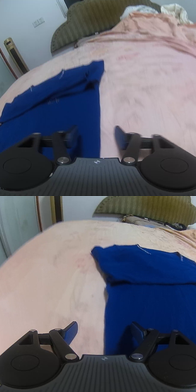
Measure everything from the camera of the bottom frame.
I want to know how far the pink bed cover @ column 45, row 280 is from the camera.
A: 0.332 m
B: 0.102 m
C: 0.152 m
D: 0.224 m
D: 0.224 m
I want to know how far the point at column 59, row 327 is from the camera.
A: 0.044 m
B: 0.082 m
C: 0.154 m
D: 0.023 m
C: 0.154 m
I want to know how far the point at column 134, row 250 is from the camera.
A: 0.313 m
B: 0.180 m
A: 0.313 m
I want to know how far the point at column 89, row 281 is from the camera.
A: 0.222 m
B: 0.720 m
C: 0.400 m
A: 0.222 m
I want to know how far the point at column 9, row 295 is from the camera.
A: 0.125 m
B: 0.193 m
B: 0.193 m
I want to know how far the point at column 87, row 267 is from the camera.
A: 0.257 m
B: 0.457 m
A: 0.257 m
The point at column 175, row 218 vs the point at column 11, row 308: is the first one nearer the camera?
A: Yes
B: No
B: No
